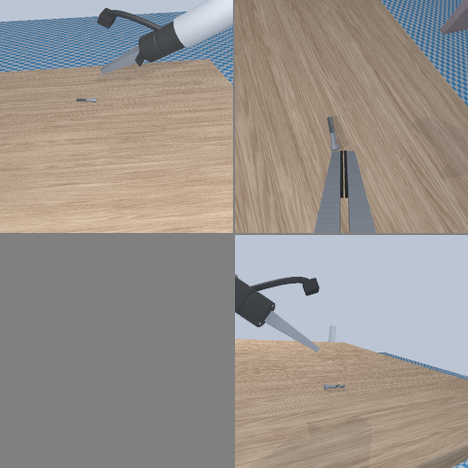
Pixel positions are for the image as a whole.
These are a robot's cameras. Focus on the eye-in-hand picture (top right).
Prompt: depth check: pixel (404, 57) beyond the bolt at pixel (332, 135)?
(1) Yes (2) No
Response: 1

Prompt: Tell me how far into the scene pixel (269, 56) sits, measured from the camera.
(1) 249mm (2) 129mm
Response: 1

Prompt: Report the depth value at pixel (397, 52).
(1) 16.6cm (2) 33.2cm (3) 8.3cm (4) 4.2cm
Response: 2

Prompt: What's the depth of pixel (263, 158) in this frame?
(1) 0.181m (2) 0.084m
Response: 1

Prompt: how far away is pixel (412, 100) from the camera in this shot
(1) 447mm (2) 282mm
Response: 2

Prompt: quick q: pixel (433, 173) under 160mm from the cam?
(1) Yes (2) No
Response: 2

